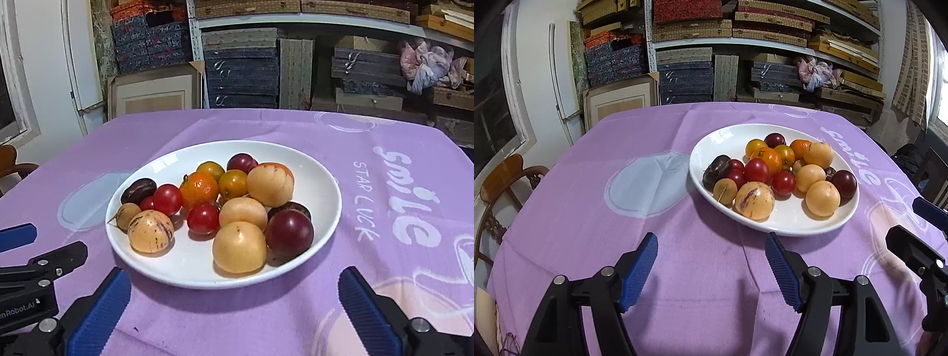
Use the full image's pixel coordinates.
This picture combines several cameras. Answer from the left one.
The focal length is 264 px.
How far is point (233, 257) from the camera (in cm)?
20.9
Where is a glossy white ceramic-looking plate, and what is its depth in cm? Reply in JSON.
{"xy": [328, 190], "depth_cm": 27.8}
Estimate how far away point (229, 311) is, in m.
0.202
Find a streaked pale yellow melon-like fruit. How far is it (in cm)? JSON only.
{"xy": [151, 233], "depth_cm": 23.3}
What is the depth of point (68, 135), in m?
1.300
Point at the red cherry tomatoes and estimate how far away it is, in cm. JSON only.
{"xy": [202, 217], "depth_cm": 25.6}
